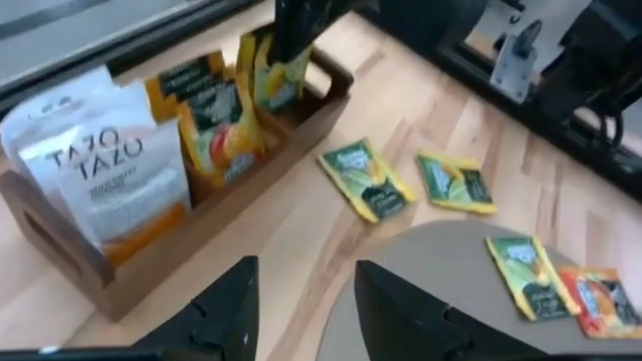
If a horizontal line swept up the image from its bottom edge, which would it touch first, the yellow-green tea sachet at pixel (544, 299) or the green-and-yellow lemon-lime tea sachet at pixel (379, 195)? Answer: The yellow-green tea sachet
Suppose someone at the camera is told the green-and-yellow lemon-lime tea sachet at pixel (379, 195) is leftward of the yellow-green tea sachet at pixel (544, 299). Were they told the truth? Answer: Yes
